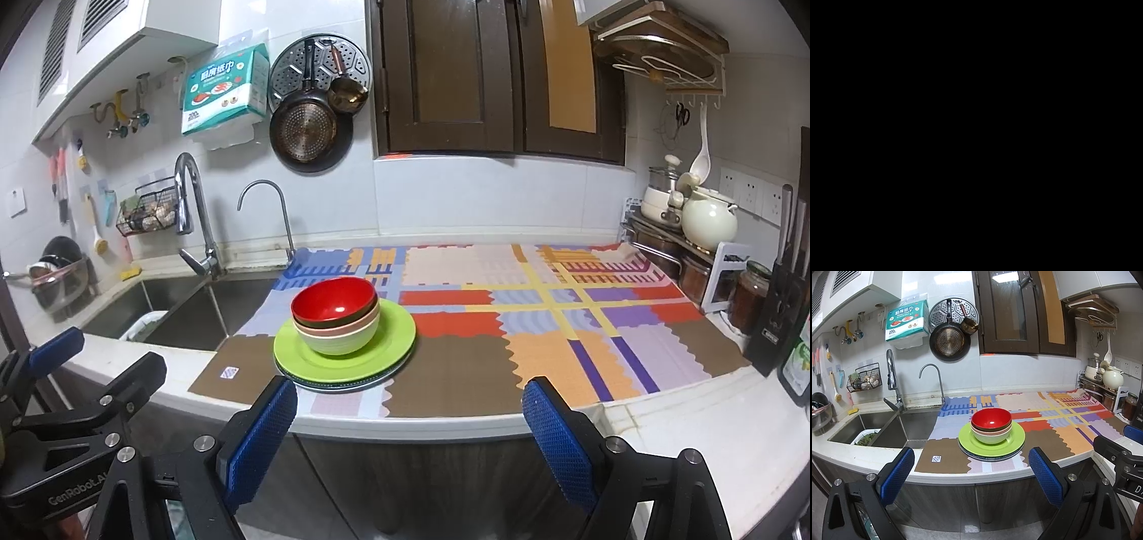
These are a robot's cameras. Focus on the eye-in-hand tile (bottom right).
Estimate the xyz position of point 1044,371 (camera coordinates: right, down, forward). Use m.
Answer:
(0.418, -0.214, 0.778)

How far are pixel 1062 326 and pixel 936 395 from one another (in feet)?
3.236

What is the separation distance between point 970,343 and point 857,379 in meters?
0.783

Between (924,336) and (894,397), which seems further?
(894,397)

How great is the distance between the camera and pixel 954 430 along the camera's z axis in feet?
1.669

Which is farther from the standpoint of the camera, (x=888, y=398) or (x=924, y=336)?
(x=888, y=398)

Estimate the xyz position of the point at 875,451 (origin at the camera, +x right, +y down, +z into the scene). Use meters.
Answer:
(-0.371, 0.165, 0.386)

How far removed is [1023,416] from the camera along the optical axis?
0.570 meters

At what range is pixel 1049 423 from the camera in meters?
0.502

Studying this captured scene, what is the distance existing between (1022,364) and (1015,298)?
0.418 meters

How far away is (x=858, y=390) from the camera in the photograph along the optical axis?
2.107 ft

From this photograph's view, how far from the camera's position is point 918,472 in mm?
318

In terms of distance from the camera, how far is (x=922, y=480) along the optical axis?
1.022 ft

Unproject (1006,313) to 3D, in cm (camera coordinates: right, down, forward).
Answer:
(17.3, -54.4, 67.5)

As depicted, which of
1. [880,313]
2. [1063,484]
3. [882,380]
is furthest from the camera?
[882,380]

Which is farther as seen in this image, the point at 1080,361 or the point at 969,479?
the point at 1080,361

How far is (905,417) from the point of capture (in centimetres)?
71.2

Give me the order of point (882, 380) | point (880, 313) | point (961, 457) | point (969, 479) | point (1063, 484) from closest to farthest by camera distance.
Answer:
point (1063, 484) < point (969, 479) < point (961, 457) < point (880, 313) < point (882, 380)

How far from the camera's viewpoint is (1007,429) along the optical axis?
0.370 metres

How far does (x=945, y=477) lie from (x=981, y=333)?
0.734 m

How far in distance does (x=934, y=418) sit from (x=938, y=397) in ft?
0.460

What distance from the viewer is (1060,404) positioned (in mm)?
653

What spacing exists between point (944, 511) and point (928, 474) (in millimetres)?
243
